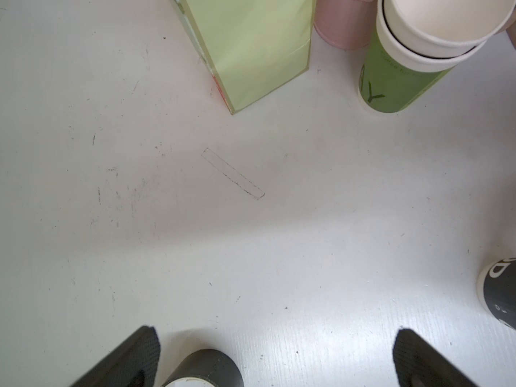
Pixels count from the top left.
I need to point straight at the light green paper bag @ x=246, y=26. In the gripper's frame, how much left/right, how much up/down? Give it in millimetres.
21 mm to the left and 121 mm up
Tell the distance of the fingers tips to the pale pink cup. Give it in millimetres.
296 mm
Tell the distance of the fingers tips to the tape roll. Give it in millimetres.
181 mm
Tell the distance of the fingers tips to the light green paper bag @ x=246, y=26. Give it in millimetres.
214 mm
